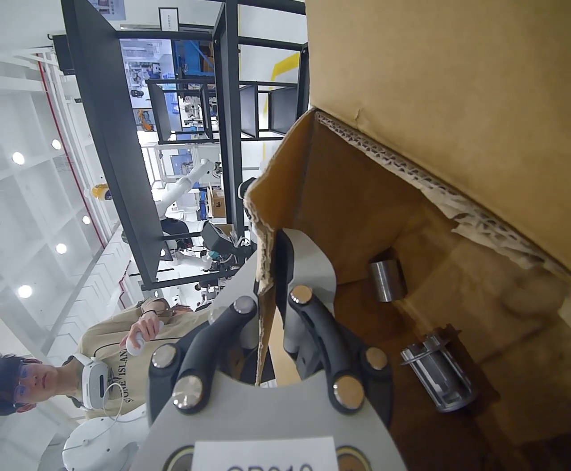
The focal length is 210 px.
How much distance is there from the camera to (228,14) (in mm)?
462

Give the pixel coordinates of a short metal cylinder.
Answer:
(386, 281)

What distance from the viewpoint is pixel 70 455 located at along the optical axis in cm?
37.5

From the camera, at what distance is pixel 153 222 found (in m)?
0.830

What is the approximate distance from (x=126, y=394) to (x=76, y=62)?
92.8 cm

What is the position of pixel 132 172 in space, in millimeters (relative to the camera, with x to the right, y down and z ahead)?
(-458, -201, 684)

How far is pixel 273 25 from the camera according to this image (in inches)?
74.11

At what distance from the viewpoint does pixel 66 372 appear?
2.239ft

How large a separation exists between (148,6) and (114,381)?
4.059 m

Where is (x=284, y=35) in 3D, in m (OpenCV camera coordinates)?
(0.077, -1.689, 1.726)

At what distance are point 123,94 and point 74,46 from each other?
0.804ft

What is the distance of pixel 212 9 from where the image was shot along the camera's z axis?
2.832 m

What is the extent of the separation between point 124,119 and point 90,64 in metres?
0.202

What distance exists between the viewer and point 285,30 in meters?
1.701

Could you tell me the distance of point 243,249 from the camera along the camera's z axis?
0.445 meters
